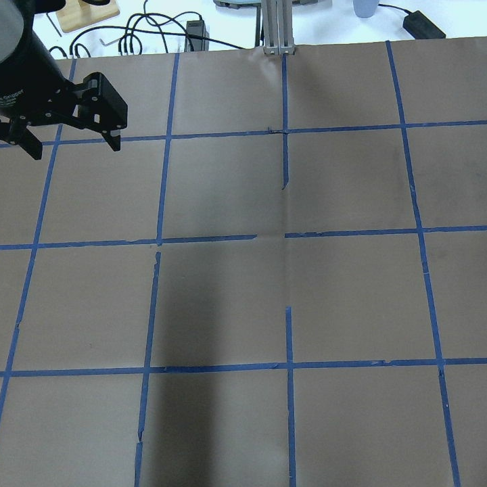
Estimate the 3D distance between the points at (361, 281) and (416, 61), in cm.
53.3
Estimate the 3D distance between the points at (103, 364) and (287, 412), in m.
0.321
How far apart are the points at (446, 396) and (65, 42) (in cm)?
119.5
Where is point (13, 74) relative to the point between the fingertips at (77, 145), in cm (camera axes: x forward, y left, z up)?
-16.1, -1.6, 2.4
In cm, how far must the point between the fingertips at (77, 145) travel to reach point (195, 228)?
37.4
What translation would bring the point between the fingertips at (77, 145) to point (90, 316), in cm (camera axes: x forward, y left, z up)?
29.4, 10.0, -24.1
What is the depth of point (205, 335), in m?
0.815
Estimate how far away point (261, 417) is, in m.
0.753
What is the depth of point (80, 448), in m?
0.748
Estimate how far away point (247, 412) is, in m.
0.758
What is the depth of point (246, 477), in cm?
71.7
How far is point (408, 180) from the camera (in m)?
0.916
